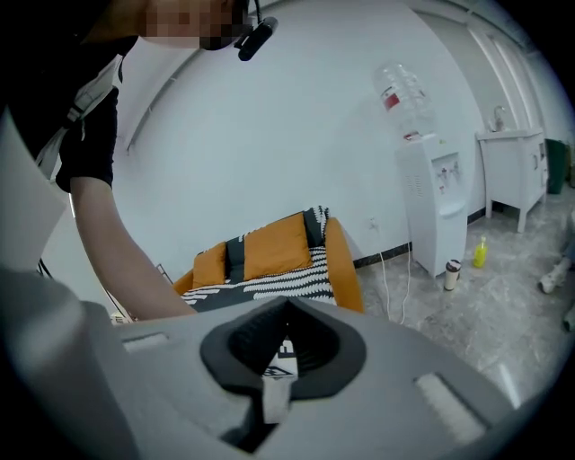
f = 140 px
**Question:** I want the one farther from the camera, the surface at 162,244 or the surface at 275,194.
**Answer:** The surface at 162,244.

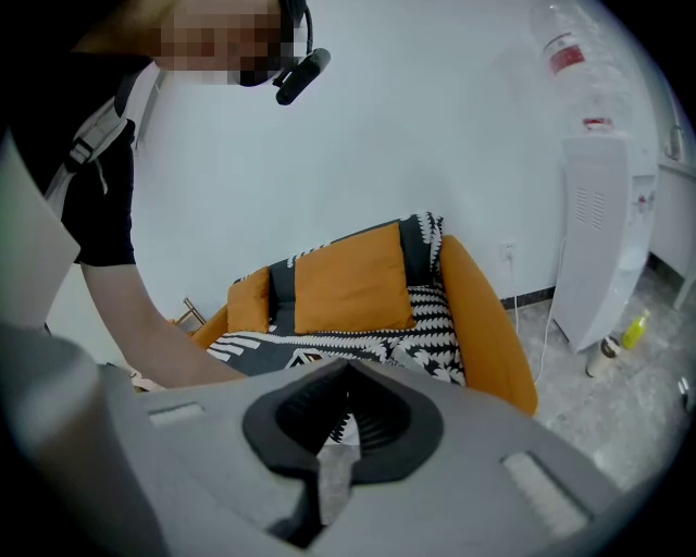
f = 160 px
**Question:** I want the one farther from the camera, the surface at 395,194 or the surface at 278,232.
**Answer:** The surface at 278,232.

